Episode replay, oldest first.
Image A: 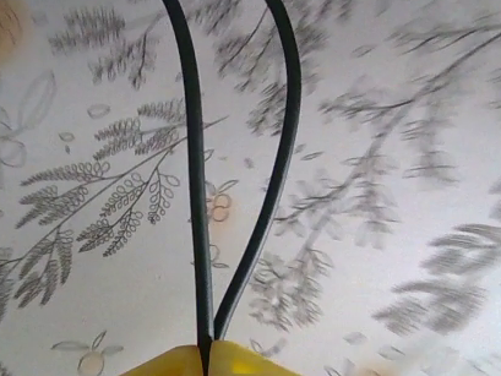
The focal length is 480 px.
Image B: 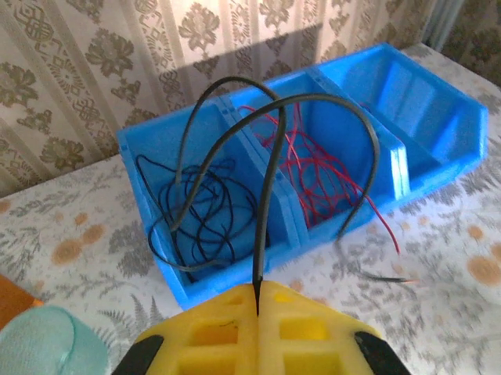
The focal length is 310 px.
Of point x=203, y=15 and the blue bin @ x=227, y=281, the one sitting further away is point x=203, y=15.
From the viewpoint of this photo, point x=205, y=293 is 33.3 cm away.
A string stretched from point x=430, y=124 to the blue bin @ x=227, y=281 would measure 39.7 cm.
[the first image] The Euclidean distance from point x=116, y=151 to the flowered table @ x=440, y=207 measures 10.4 cm.
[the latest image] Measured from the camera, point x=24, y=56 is 40.1 cm away.
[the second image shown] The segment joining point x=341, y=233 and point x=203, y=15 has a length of 38.6 cm.
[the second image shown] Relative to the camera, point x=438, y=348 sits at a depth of 33.5 cm.
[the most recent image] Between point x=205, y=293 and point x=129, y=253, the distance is 15.3 cm.
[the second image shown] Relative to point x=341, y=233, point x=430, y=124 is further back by 9.9 cm.
